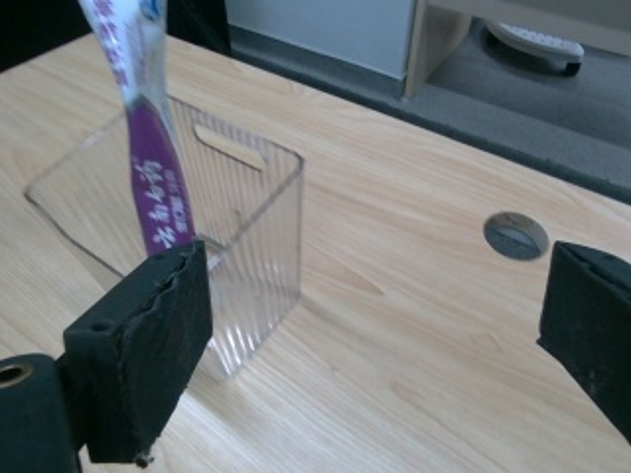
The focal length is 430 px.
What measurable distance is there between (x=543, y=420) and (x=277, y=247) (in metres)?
0.18

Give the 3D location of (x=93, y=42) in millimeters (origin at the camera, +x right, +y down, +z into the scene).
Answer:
(-267, -235, 530)

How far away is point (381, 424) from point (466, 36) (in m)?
1.80

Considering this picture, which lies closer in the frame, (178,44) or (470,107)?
(178,44)

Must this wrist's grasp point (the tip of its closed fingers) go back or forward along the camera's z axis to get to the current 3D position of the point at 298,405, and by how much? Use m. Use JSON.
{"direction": "forward", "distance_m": 0.134}

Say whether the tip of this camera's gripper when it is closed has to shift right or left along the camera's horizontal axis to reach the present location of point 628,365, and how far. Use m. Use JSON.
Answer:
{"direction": "right", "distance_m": 0.038}

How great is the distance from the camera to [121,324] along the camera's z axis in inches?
2.57

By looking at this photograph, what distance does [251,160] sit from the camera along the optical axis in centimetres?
25.0

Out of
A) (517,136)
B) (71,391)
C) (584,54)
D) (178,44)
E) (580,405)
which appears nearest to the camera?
(71,391)

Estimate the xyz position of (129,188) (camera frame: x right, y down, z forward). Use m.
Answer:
(-0.110, -0.029, 0.260)

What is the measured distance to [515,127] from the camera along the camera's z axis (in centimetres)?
132.1

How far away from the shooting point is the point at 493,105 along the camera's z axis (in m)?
1.40

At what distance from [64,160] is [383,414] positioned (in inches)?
8.61

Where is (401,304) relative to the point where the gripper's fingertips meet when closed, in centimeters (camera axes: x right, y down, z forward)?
(4.3, 3.7, 17.4)

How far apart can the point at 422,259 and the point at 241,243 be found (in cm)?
16.1

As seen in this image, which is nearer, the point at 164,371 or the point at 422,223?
the point at 164,371

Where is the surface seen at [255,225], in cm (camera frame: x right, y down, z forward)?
(-2.7, -0.5, 19.6)

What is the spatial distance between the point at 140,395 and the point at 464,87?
1.60 m

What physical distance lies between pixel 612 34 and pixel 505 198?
0.99 metres

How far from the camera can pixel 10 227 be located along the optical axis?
33.7 cm

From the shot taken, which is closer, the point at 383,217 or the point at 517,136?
the point at 383,217

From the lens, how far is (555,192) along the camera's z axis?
35.0cm

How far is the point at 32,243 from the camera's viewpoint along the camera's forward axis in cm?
32.7

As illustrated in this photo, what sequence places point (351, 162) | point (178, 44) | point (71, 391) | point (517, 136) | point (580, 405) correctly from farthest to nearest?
point (517, 136)
point (178, 44)
point (351, 162)
point (580, 405)
point (71, 391)

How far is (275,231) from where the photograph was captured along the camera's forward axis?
0.21m

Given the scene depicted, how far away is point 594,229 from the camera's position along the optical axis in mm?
323

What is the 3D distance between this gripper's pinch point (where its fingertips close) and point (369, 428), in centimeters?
15.9
